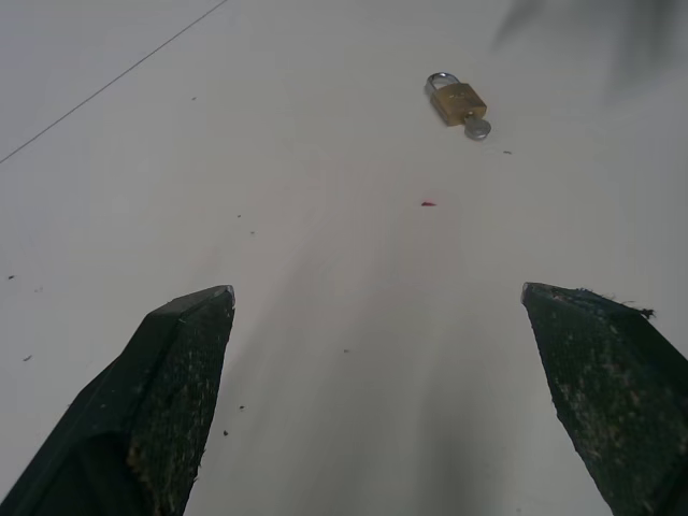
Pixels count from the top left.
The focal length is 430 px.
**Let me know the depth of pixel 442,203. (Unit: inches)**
7.9in

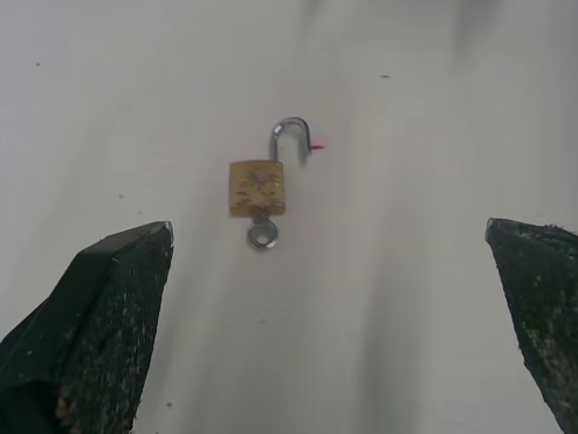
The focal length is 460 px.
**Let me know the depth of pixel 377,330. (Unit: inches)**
7.2in

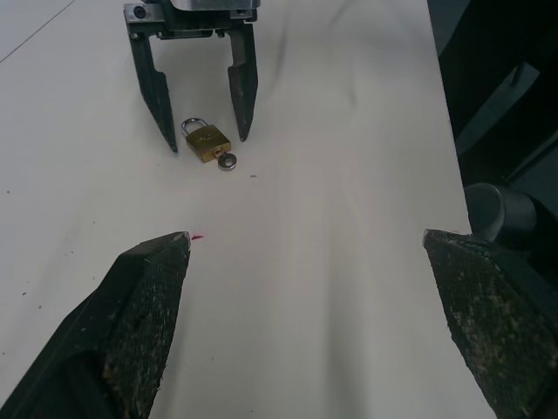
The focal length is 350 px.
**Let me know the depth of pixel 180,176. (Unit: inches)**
8.8in

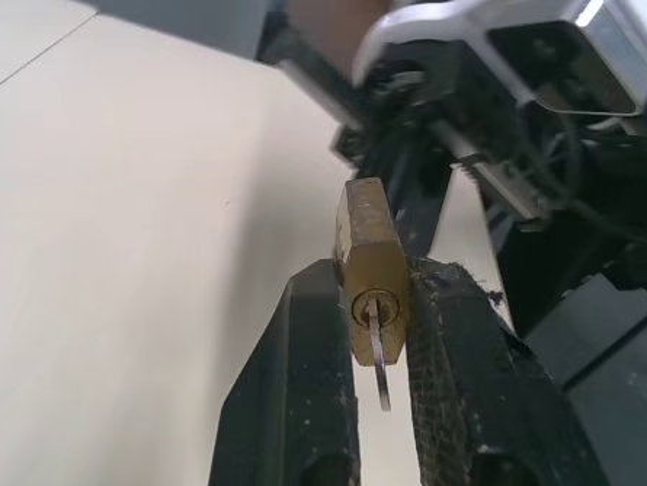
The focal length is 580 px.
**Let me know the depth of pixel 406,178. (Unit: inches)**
7.5in

